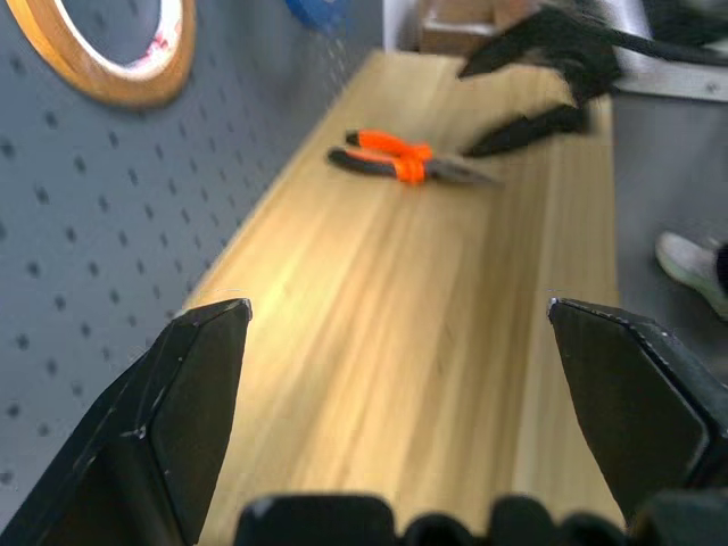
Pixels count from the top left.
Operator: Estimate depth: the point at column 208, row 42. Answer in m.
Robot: 0.280m
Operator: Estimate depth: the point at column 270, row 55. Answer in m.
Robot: 0.350m
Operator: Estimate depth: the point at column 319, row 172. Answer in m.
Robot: 0.418m
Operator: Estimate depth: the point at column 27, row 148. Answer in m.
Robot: 0.190m
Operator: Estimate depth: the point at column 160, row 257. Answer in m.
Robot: 0.283m
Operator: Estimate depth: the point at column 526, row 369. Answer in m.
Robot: 0.284m
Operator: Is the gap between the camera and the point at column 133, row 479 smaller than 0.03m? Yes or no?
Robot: No
